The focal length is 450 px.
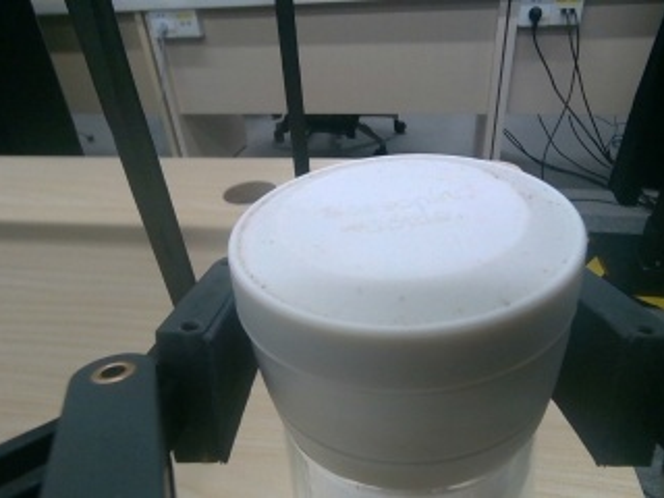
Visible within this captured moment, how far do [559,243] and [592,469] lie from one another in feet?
0.543

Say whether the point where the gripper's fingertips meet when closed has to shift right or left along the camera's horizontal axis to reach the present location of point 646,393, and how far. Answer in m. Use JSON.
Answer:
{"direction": "right", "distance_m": 0.034}

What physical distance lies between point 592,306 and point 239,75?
149.0 cm

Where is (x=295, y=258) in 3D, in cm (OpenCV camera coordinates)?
(-0.5, 0.1, 6.7)

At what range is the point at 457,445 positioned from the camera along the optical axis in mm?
64

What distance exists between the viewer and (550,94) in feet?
4.194

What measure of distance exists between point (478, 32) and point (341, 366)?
1366mm

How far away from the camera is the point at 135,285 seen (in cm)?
32.5

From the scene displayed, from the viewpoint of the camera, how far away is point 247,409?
0.732 ft

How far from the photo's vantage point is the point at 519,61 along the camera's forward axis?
1.243 metres

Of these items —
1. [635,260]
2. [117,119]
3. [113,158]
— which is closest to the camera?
[117,119]

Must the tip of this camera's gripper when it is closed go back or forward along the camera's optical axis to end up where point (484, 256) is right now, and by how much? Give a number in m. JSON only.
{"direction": "back", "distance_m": 0.049}

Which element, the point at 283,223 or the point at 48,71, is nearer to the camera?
the point at 283,223

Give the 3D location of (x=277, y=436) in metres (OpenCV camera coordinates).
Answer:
(-0.025, 0.087, 0.209)

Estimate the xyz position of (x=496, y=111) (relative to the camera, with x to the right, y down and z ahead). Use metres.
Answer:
(0.492, -0.411, 1.321)

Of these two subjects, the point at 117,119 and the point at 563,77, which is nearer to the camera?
the point at 117,119

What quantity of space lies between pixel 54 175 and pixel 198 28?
3.291 ft

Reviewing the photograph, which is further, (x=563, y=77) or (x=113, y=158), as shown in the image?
(x=563, y=77)

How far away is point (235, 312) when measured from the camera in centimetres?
8.0

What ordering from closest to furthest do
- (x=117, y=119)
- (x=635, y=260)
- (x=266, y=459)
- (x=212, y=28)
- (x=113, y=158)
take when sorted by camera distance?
(x=117, y=119) → (x=266, y=459) → (x=113, y=158) → (x=635, y=260) → (x=212, y=28)

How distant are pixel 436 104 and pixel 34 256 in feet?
3.982

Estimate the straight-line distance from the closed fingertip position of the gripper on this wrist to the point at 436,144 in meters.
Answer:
1.846

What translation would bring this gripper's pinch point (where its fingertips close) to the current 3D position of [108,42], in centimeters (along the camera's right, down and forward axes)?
(-8.6, -7.4, 3.7)

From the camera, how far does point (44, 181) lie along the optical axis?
1.666 ft

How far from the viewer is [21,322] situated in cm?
30.2

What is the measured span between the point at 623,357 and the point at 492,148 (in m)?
1.449

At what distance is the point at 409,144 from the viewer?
188.8 centimetres
